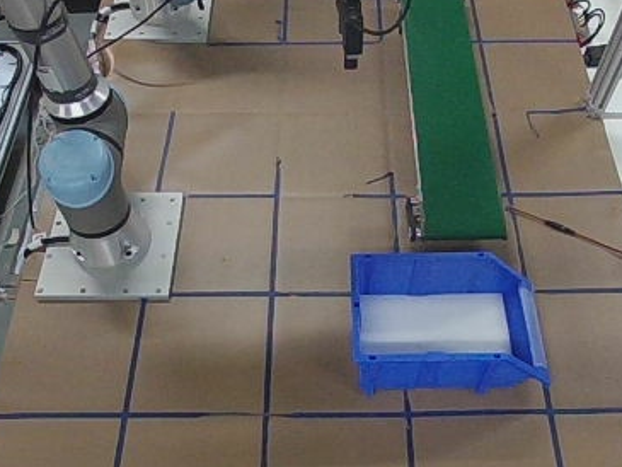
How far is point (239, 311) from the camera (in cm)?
116.1
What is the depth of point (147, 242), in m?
1.21
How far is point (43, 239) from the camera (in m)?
1.23
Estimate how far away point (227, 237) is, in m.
1.25
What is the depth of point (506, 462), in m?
1.02
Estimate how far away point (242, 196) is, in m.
1.30
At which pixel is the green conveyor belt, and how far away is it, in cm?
(459, 191), 121.1 cm
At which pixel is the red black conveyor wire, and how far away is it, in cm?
(554, 225), 125.6 cm
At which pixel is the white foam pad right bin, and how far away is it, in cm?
(387, 322), 111.3 cm
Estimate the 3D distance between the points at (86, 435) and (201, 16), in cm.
109.5
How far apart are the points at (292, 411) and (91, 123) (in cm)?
60.1
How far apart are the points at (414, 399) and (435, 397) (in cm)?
3.5
